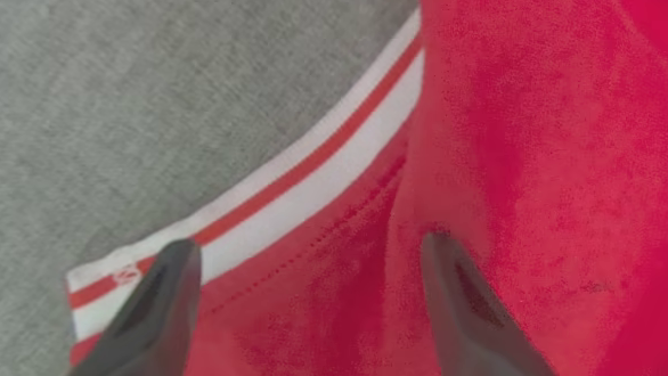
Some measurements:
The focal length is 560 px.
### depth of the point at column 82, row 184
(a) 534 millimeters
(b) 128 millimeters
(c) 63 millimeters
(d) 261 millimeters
b

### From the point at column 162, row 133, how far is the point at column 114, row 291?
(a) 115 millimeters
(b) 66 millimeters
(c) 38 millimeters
c

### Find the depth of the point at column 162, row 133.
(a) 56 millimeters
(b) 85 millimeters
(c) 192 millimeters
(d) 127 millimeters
d

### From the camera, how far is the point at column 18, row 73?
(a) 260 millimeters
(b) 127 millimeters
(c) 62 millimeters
b

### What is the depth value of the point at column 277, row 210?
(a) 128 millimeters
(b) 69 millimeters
a

